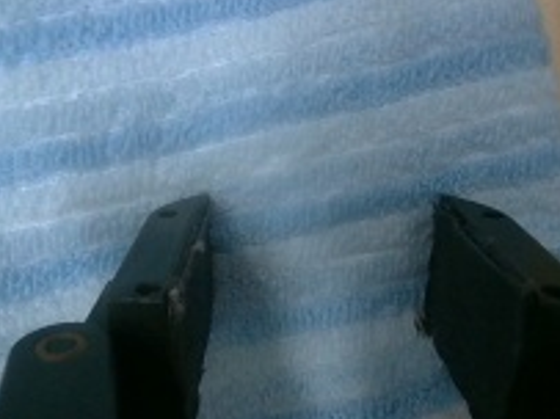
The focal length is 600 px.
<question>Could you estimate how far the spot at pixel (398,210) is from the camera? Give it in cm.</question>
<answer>9.9 cm</answer>
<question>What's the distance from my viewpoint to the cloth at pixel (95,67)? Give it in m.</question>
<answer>0.096 m</answer>
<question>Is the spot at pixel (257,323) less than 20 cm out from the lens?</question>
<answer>Yes</answer>
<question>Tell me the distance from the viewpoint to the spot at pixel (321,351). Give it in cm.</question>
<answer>9.7 cm</answer>
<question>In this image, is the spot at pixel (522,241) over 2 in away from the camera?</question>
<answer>Yes</answer>
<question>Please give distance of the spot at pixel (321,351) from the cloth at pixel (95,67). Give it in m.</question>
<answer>0.059 m</answer>
